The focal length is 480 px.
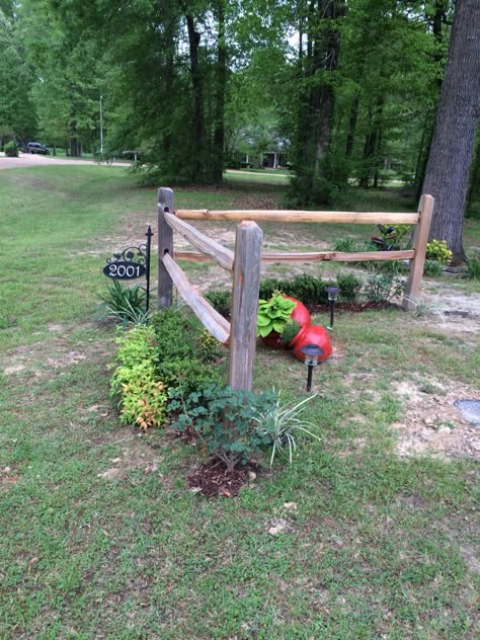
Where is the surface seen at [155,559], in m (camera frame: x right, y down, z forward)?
(-0.34, 0.97, 1.96)

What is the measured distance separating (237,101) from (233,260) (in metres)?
15.8

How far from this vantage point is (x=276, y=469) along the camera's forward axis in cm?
251

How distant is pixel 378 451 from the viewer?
2664 mm

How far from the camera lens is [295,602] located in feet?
5.83

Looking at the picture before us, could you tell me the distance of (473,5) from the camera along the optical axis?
702 cm

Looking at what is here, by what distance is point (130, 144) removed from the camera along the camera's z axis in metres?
19.5

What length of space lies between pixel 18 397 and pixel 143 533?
1587 mm

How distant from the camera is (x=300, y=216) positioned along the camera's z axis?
425 centimetres

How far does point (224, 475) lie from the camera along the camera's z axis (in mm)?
2432

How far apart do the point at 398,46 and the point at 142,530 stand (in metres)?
13.6

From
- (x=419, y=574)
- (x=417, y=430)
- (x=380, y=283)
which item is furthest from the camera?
(x=380, y=283)

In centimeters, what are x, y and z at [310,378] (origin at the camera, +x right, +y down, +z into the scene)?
(47, 39, 325)

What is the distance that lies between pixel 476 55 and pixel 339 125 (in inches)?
562

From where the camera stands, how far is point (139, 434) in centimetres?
280

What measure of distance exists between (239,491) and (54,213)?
11.6m

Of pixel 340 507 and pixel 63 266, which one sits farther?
pixel 63 266

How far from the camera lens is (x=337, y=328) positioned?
4539 millimetres

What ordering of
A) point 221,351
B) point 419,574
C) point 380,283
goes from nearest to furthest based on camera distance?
point 419,574 < point 221,351 < point 380,283

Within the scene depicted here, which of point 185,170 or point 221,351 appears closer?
point 221,351

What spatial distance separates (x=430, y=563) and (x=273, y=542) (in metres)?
0.63

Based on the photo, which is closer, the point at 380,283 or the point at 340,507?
the point at 340,507

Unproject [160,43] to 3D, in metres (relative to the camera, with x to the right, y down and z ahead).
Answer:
(-2.75, -9.58, 16.72)
